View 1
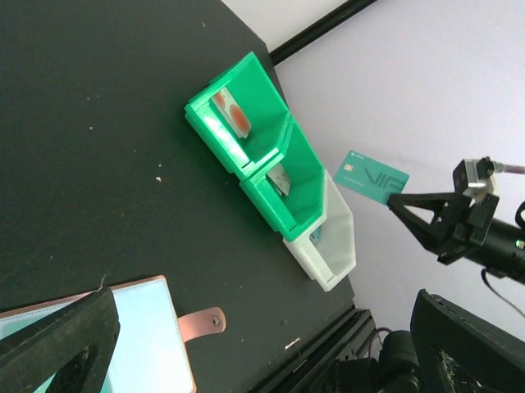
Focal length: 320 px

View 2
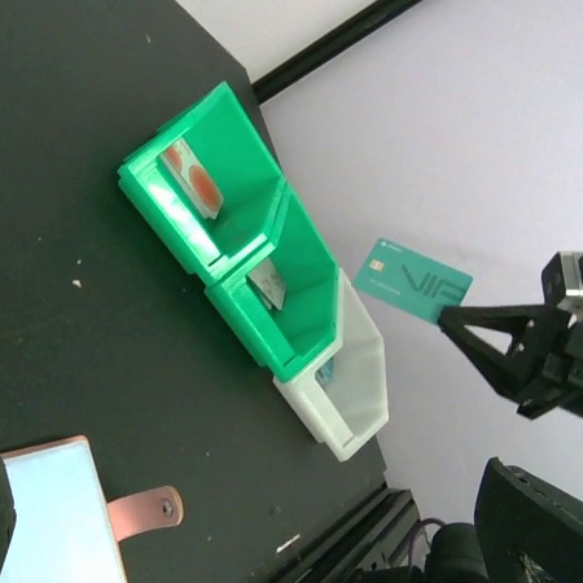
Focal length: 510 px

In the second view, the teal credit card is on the right.
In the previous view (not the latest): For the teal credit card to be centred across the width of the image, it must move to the left.
